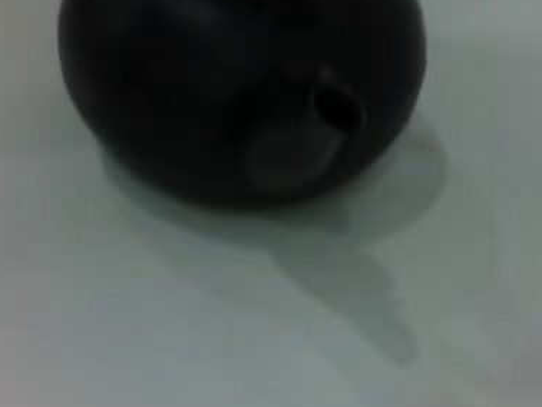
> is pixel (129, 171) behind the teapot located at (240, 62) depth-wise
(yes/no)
yes
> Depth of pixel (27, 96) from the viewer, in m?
0.358 m
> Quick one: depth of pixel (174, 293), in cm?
28.5 cm
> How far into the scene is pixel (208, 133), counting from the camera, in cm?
27.0 cm
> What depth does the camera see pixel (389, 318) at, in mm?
286 mm
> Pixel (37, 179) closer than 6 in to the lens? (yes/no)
no
